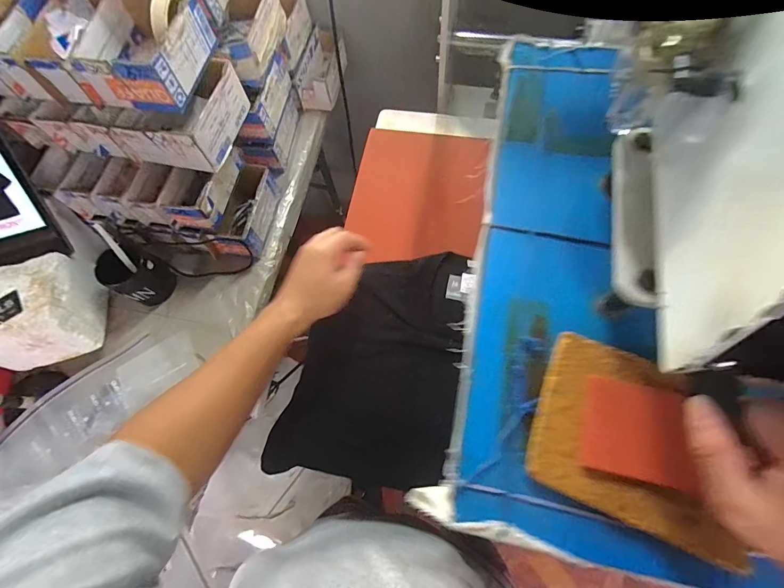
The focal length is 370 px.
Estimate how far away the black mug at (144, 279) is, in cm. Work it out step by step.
Edge pixels: (97, 258), (174, 290)
Physical size ≈ 14.9 cm
Size in pixels = √((174 − 97)² + (290 − 258)²) = 83 px
Depth = focal length × physical size / size in pixels = 370 × 14.9 / 83 = 66.4 cm
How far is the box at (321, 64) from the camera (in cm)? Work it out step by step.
Edge pixels: (328, 30), (308, 110)
Physical size ≈ 18.1 cm
Size in pixels = √((328 − 308)² + (110 − 30)²) = 82 px
Depth = focal length × physical size / size in pixels = 370 × 18.1 / 82 = 81.7 cm
